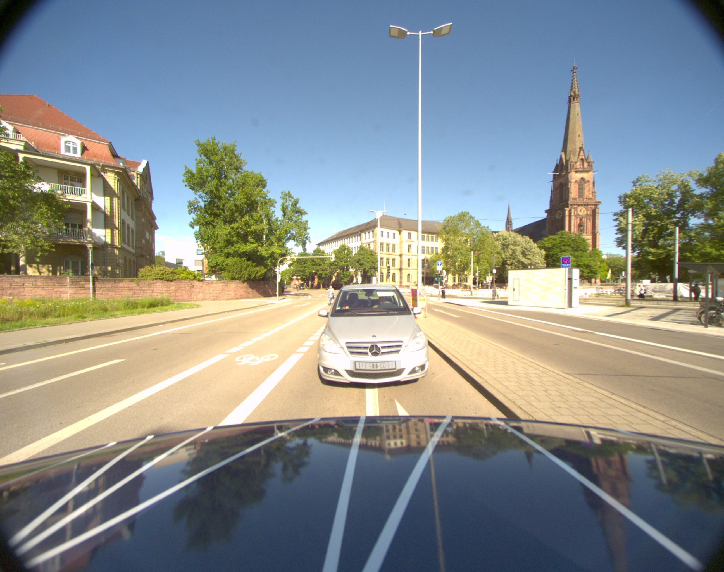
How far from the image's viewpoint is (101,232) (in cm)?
2925

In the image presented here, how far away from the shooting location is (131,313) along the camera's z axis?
1391 cm

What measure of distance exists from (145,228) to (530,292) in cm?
5606

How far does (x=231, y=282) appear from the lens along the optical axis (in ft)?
97.1

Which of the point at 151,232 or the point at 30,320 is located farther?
the point at 151,232

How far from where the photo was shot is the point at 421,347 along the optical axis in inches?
153

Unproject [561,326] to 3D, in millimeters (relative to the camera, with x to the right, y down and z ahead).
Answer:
(8299, 1581, 10643)

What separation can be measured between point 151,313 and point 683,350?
22405 millimetres

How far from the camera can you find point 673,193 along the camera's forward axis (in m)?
41.9

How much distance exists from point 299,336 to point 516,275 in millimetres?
17870

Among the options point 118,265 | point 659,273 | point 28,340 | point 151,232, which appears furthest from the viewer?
point 151,232

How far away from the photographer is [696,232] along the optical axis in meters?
34.7

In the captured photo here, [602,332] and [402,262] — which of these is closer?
[602,332]

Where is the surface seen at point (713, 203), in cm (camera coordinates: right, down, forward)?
(4734, -1150, 3436)

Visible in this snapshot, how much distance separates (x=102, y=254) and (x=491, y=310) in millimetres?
40929

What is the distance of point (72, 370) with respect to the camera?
562 cm

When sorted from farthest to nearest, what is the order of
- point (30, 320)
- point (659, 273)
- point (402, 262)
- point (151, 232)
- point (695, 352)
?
point (402, 262), point (151, 232), point (659, 273), point (30, 320), point (695, 352)

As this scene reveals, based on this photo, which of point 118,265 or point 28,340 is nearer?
point 28,340

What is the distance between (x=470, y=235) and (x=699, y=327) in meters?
55.8

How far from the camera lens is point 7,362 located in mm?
6328

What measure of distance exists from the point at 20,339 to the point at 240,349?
7868 mm

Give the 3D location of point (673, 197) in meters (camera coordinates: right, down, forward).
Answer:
(52.80, -15.56, 43.30)

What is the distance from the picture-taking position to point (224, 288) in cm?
2866
